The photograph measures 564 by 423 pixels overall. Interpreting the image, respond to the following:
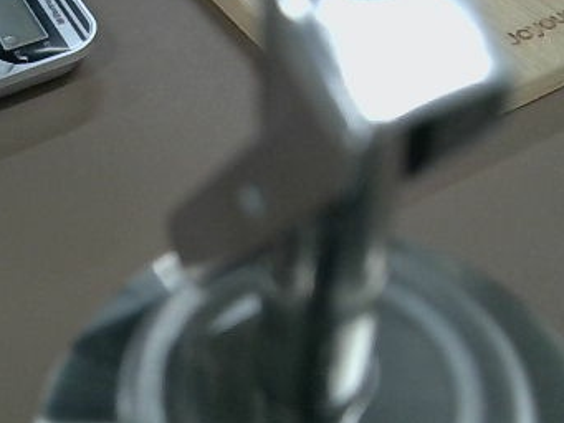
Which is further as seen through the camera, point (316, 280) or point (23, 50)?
point (23, 50)

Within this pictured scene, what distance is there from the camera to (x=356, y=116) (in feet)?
0.264

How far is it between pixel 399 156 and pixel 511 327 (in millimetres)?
89

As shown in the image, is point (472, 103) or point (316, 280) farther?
point (316, 280)

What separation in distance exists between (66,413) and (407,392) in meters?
0.066

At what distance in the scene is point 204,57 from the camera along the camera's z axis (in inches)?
14.59

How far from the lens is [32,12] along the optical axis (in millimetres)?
359

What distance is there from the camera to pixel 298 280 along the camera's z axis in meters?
0.111

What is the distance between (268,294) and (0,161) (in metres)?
0.240

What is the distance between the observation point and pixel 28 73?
1.094ft

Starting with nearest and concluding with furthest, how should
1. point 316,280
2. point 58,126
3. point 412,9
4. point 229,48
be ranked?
point 412,9 < point 316,280 < point 58,126 < point 229,48

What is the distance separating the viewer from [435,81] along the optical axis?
0.268 ft

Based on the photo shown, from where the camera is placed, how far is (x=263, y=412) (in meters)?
0.130

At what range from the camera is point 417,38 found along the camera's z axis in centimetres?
8.2

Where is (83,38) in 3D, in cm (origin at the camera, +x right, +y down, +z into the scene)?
(-9.2, -8.0, 34.6)

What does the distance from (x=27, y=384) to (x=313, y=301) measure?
176mm

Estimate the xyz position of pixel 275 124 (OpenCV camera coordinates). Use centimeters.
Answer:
(-0.1, -1.1, 9.4)

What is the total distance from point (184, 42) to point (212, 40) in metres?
0.014

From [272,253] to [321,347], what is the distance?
20 mm

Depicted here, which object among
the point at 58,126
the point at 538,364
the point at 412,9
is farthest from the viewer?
the point at 58,126

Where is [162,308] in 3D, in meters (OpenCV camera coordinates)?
(-0.023, 0.019, 0.146)

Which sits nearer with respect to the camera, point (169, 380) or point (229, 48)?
point (169, 380)

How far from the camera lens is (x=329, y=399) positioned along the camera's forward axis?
129mm
